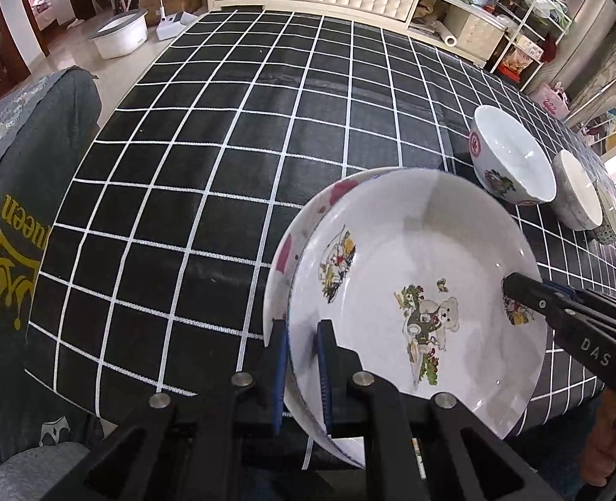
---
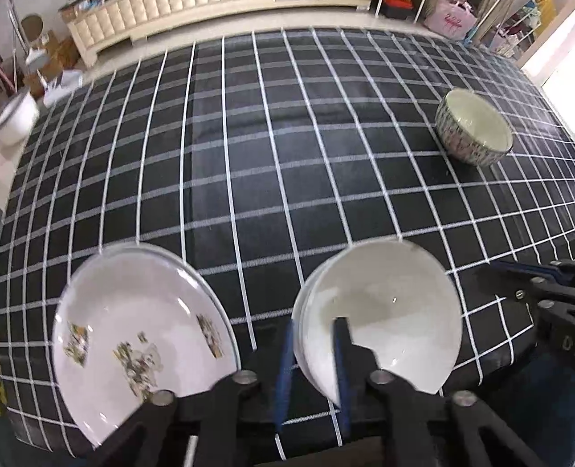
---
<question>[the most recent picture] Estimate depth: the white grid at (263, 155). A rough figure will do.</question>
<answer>Roughly 28 centimeters</answer>
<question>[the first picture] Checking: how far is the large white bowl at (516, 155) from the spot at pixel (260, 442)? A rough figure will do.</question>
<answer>Roughly 35 centimeters</answer>
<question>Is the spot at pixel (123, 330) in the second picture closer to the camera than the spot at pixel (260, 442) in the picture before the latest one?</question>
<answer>No</answer>
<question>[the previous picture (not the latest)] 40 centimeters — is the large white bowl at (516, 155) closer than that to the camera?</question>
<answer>Yes</answer>
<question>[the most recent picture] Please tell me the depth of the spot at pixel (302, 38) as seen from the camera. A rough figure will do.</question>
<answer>Roughly 37 centimeters</answer>
